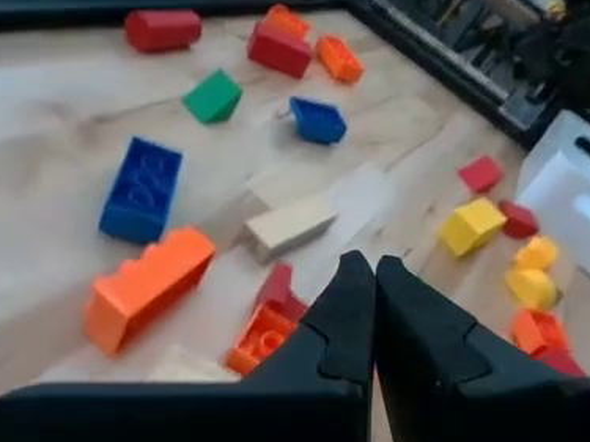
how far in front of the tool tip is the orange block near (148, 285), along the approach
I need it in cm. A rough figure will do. 10
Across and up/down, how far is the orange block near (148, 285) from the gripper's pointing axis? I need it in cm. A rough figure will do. left: 9, down: 6
